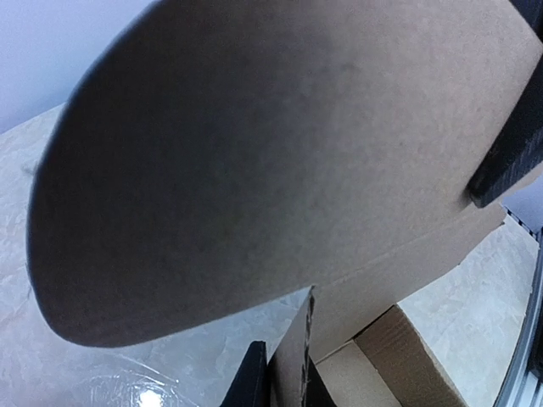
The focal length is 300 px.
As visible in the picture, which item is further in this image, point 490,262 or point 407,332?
point 490,262

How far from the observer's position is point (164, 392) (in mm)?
188

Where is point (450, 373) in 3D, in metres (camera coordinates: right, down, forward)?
(0.172, 0.163, 0.221)

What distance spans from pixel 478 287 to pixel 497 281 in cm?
4.2

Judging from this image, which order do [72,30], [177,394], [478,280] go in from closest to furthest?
[177,394] → [478,280] → [72,30]

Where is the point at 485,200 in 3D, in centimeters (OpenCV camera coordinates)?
(5.9, -0.1, 6.8)

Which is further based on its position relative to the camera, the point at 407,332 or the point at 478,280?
the point at 478,280

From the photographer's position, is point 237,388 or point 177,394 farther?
point 177,394

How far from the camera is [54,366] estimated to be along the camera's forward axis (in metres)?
0.176

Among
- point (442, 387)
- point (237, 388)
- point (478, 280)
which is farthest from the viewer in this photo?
point (478, 280)

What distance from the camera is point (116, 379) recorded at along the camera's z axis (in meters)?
0.185

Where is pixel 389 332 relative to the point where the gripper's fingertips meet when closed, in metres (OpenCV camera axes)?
(0.085, 0.044, 0.101)

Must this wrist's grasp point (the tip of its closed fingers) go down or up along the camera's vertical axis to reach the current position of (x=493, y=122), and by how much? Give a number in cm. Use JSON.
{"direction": "up", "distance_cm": 6.9}

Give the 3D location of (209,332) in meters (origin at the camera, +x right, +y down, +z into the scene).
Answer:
(-0.051, 0.105, 0.226)

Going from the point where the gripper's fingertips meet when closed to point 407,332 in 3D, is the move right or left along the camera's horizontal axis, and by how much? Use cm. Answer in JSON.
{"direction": "right", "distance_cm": 9.3}

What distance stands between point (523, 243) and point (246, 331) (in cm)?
42.9

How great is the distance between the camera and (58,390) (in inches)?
6.49

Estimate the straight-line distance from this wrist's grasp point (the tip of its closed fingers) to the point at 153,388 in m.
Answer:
0.160

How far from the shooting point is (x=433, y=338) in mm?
245

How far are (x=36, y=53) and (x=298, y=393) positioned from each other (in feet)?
1.744

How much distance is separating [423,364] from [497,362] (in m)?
0.162

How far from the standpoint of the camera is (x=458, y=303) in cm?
27.2

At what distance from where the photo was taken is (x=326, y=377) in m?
0.208

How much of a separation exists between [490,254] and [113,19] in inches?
26.55

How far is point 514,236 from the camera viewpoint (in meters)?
0.356

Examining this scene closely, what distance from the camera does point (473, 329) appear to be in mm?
253

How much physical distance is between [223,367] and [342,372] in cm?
9.5
